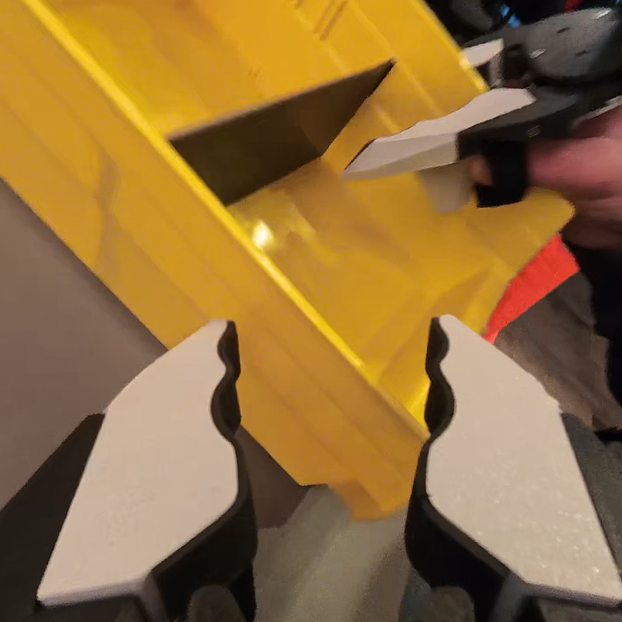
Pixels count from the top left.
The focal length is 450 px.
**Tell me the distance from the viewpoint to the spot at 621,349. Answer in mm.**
325

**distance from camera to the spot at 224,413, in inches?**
3.8

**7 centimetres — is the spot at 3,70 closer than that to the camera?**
No.

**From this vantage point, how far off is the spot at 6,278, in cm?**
19.0

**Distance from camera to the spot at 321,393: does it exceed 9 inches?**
No.

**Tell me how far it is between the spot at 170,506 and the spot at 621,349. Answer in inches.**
14.2

